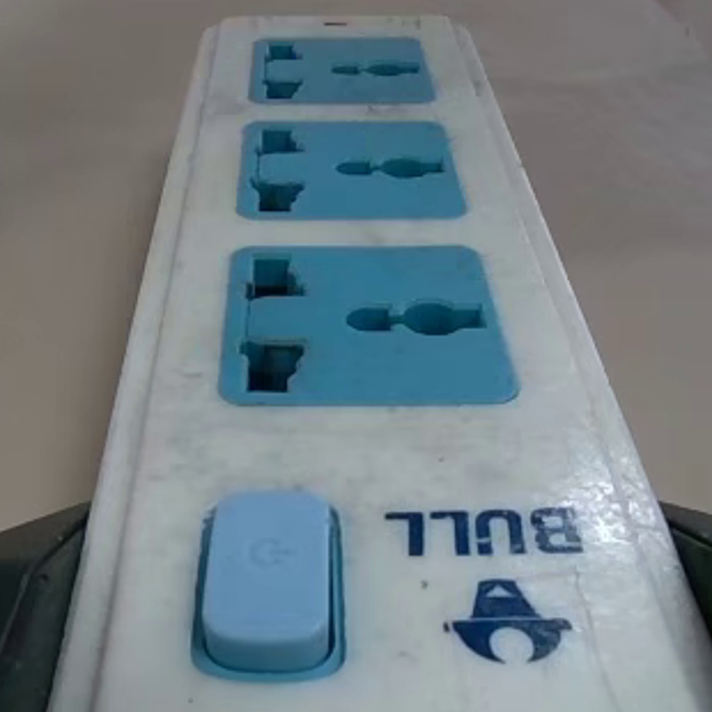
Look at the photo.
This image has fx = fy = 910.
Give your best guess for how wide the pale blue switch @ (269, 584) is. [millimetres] 12 millimetres
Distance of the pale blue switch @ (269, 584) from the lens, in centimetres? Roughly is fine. 8 centimetres
